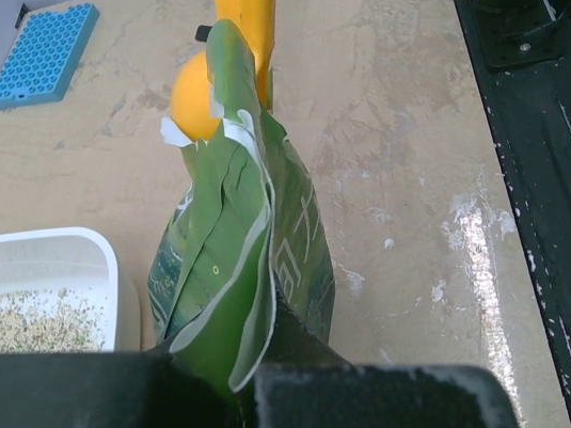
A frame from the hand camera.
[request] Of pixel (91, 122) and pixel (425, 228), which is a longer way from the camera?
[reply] I'd go with pixel (91, 122).
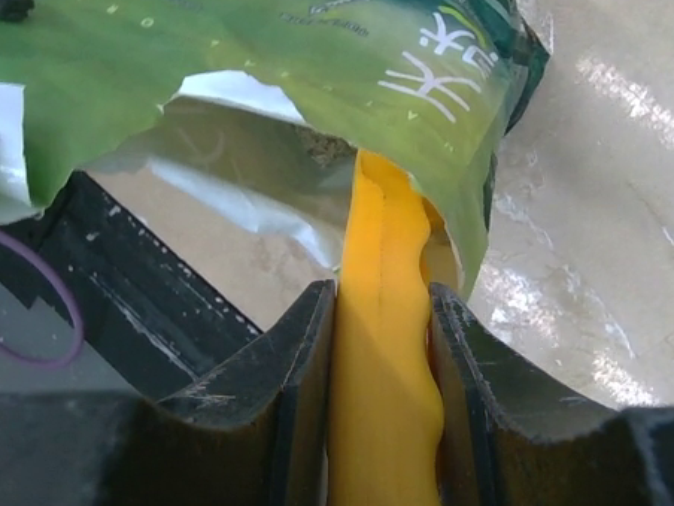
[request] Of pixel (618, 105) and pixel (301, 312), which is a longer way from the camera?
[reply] I'd go with pixel (618, 105).
